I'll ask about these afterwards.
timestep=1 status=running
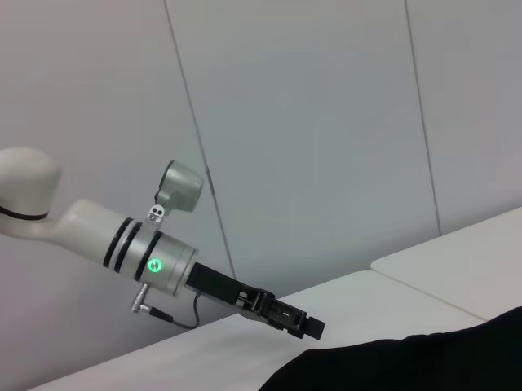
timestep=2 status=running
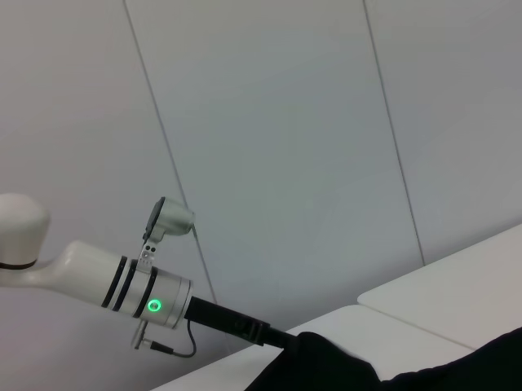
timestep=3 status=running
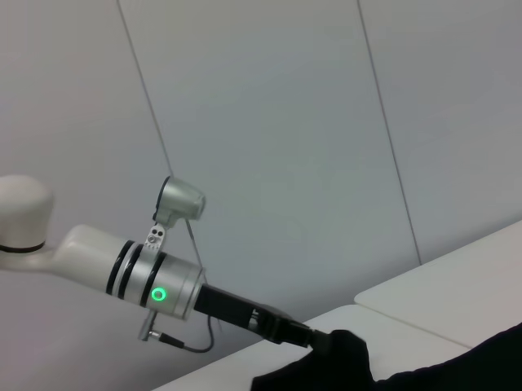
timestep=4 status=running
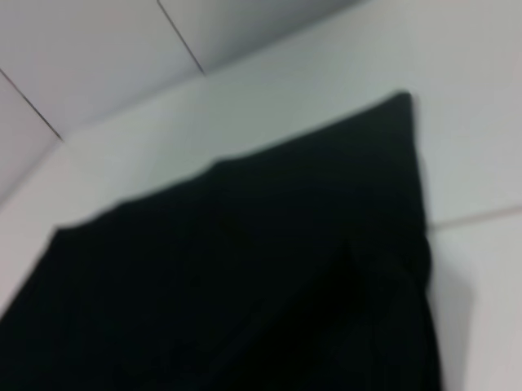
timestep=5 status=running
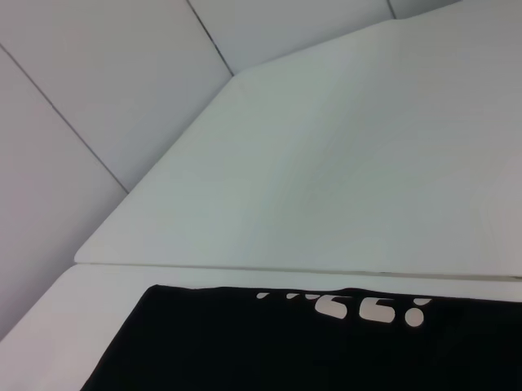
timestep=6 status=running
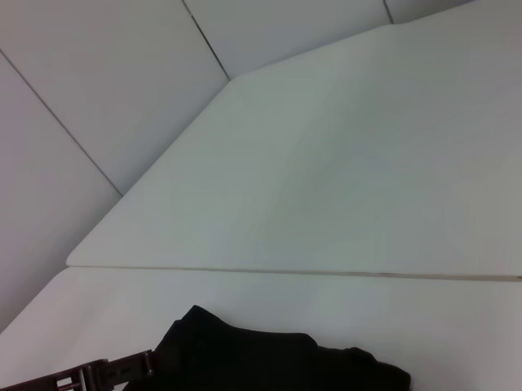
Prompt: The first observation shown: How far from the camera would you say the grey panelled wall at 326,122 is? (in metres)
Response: approximately 0.838 m

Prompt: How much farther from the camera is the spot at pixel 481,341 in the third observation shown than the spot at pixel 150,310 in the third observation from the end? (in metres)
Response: 0.130 m

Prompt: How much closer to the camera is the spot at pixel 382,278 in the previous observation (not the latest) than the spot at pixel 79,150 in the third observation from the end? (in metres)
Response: 0.611 m

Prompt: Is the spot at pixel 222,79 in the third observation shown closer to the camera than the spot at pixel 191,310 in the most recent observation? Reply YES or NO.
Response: NO

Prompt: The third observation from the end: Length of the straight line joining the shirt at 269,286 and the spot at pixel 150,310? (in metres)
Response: approximately 0.134 m

